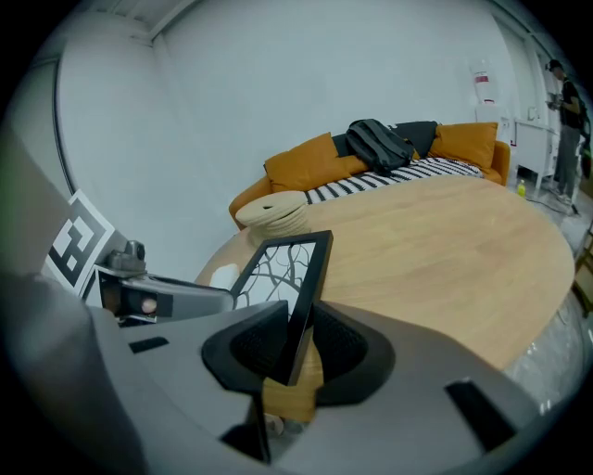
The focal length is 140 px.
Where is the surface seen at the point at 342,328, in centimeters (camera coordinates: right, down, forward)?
(2.6, 5.5, 7.1)

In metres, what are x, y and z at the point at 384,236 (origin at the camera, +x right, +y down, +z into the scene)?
(0.159, 0.002, 0.234)

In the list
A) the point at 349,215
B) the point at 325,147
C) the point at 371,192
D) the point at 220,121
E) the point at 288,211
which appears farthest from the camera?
the point at 220,121

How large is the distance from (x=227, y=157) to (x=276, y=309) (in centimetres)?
137.7

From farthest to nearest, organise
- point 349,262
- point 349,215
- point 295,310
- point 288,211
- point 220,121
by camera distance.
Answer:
1. point 220,121
2. point 349,215
3. point 288,211
4. point 349,262
5. point 295,310

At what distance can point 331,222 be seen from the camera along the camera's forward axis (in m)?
0.34

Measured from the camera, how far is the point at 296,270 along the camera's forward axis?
5.47 inches

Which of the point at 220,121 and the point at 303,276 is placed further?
the point at 220,121

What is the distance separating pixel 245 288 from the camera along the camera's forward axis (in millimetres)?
151

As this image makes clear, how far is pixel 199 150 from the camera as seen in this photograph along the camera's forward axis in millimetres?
1049

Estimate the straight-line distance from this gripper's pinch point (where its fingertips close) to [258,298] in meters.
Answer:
0.05

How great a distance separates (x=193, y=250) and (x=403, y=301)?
4.629 ft

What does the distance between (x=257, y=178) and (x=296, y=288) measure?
1223 millimetres

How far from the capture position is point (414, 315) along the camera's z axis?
0.387 feet

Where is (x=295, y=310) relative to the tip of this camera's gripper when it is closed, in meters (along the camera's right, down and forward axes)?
(0.004, 0.012, 0.006)

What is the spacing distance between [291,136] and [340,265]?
109.8cm

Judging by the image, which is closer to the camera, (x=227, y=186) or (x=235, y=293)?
(x=235, y=293)

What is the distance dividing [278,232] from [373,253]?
0.17m

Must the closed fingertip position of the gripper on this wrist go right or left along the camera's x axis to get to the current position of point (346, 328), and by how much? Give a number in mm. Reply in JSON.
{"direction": "right", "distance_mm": 34}

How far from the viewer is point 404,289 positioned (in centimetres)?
14.7

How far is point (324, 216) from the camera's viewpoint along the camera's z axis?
1.216 ft

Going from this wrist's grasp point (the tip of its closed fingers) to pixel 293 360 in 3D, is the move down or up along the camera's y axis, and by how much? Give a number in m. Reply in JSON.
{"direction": "down", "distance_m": 0.045}

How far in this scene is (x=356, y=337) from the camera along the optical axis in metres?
0.06

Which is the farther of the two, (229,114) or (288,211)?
(229,114)

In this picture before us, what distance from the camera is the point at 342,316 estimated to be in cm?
7.8

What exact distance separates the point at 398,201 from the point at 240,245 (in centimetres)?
45.5

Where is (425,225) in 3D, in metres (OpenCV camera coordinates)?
(0.242, -0.017, 0.211)
